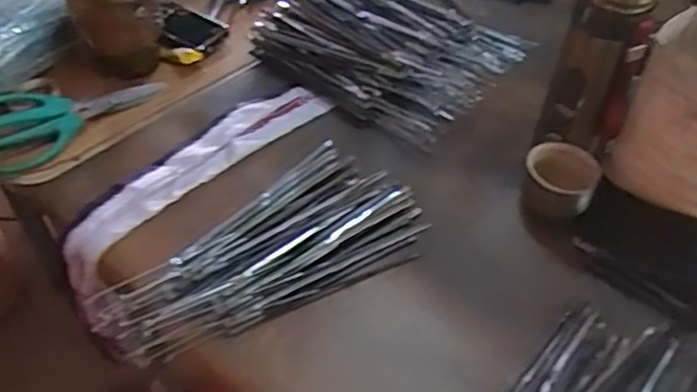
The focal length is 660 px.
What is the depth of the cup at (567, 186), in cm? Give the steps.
Edge pixels: (523, 180), (599, 180)
Physical span ~ 6.8 cm
Span in the image = 599 - 523 = 76 px
Distance from the camera = focal length * physical span / span in the image = 660 * 6.8 / 76 = 59.1 cm
